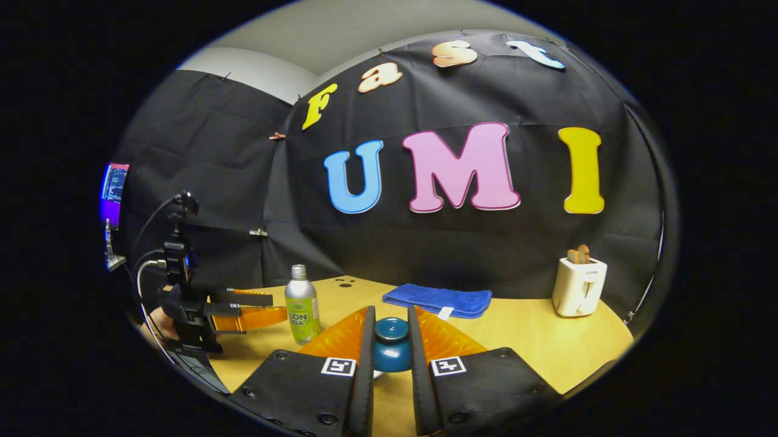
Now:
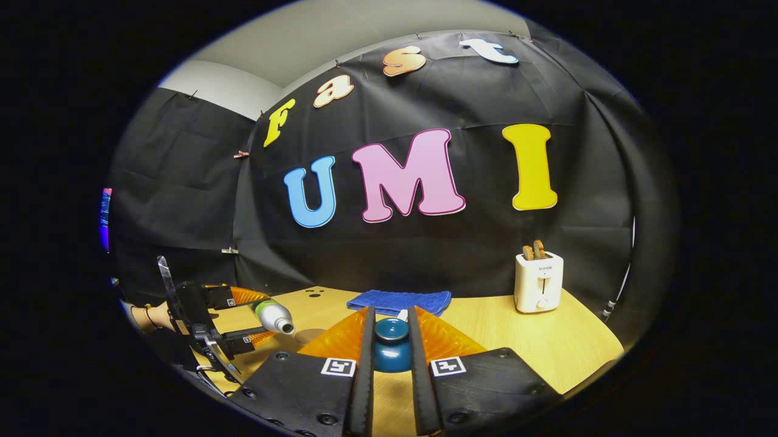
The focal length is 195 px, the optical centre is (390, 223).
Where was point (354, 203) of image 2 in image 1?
[401, 191]
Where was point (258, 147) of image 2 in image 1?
[295, 129]
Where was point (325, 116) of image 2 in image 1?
[371, 102]
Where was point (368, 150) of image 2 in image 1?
[421, 137]
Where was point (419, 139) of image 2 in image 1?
[475, 130]
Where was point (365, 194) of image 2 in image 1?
[415, 182]
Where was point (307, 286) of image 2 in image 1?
[337, 275]
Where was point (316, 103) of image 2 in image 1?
[361, 88]
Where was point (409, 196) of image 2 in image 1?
[463, 188]
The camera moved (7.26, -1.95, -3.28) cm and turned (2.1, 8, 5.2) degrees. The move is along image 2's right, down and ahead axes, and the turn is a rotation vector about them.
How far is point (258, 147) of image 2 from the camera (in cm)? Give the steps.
Match in image 1: (295, 129)
Lens distortion: too large to triangulate
Estimated depth ≈ 111.6 cm
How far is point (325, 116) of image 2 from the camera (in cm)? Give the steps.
Match in image 1: (371, 102)
Lens distortion: too large to triangulate
Estimated depth ≈ 81.6 cm
